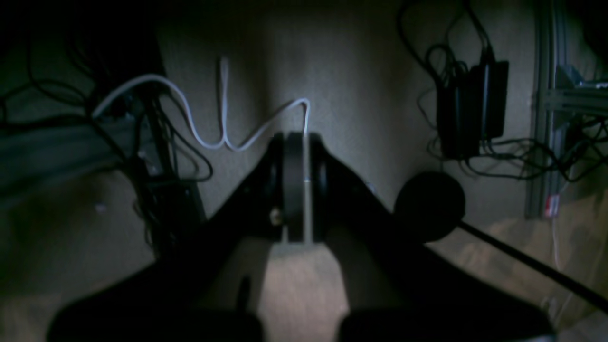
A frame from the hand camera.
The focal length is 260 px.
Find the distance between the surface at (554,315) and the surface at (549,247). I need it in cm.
roughly 32.7cm
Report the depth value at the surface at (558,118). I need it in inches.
Depth: 29.1in.
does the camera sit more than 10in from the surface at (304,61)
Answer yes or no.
yes
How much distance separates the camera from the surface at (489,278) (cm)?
Maybe 89.8cm.
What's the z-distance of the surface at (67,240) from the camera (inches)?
About 24.3in from the camera.
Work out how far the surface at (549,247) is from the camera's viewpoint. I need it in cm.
Its depth is about 93.6cm.
